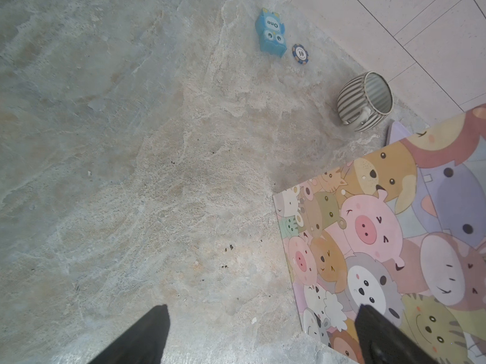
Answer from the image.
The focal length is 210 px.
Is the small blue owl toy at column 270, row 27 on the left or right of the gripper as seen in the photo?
right
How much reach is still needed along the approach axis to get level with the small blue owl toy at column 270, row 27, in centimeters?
~39.6 cm
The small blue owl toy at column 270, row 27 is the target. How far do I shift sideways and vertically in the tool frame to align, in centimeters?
1.4 cm right, then 17.0 cm up
